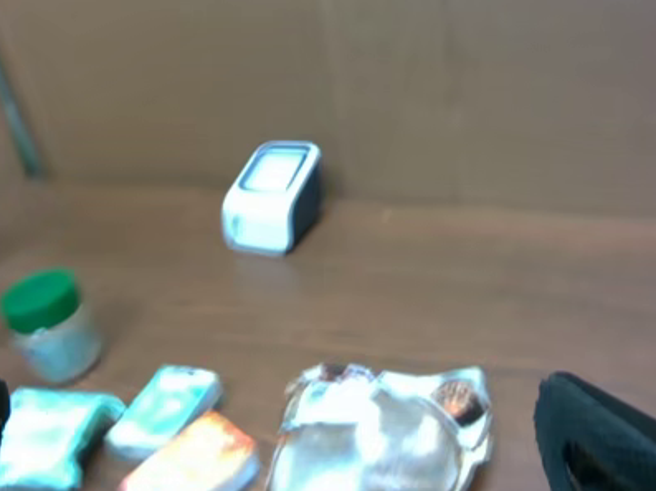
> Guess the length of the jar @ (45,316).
0.099 m
